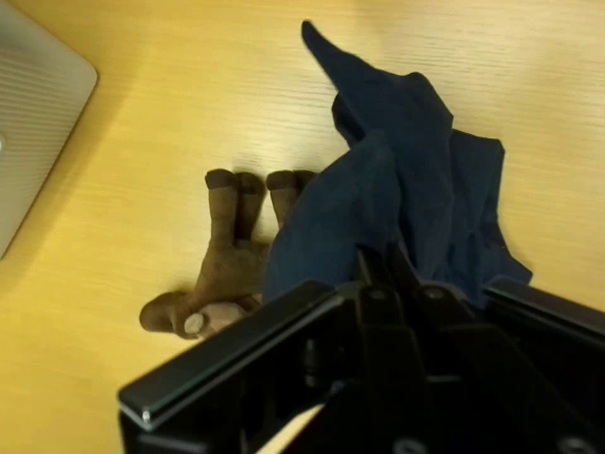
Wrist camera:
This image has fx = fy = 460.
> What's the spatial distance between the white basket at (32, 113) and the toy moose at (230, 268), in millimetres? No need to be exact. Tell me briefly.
~237 mm
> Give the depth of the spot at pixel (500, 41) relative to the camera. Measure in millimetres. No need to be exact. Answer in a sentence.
It's 417 mm away.
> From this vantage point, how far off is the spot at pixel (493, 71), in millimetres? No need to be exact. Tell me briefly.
Approximately 421 mm.
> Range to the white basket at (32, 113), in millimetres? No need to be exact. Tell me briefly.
Roughly 437 mm from the viewpoint.
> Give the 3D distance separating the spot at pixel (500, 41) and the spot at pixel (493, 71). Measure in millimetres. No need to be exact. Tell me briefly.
Just about 27 mm.
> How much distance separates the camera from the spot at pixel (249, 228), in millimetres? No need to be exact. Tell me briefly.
About 482 mm.
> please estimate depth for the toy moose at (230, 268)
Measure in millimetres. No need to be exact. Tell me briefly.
444 mm from the camera.
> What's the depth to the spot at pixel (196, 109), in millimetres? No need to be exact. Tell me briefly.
Roughly 484 mm.
